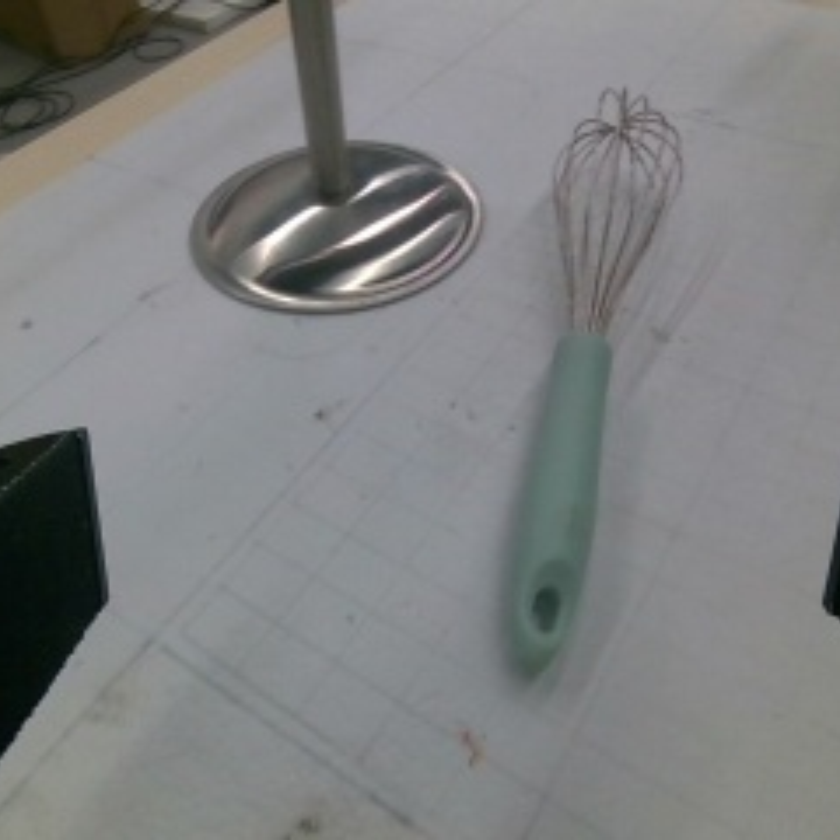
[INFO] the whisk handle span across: 25 mm.
